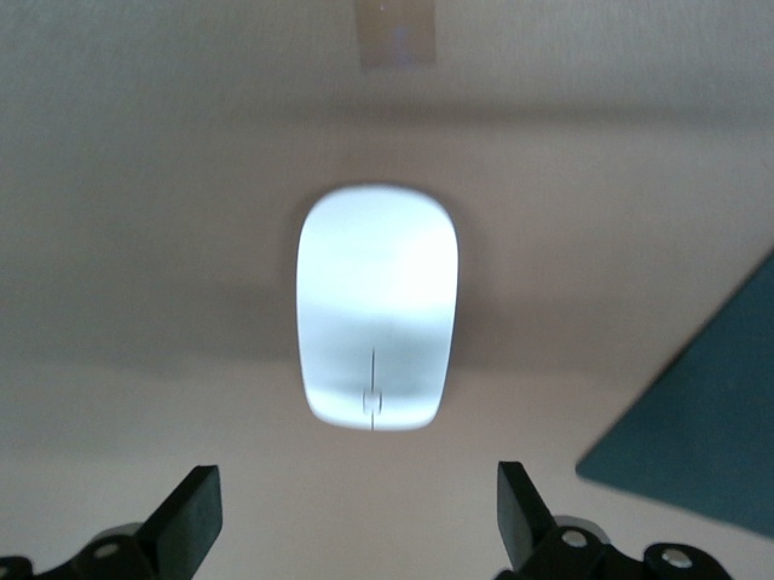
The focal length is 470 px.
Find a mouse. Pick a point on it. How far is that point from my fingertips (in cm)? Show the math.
Where the fingertips would meet: at (361, 472), depth ≈ 16.4 cm
Mouse: at (377, 262), depth ≈ 16.8 cm
Forward = object depth - fingertip depth = 16.8 - 16.4 = 0.4 cm
Right of the fingertips ≈ 0.6 cm
Down from the fingertips ≈ -7.4 cm
Total distance = sqrt(forward^2 + right^2 + down^2) = sqrt(0.4^2 + 0.6^2 + (-7.4)^2) = 7.4 cm
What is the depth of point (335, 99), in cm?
15.5
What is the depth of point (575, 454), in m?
0.24
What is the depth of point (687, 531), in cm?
26.7
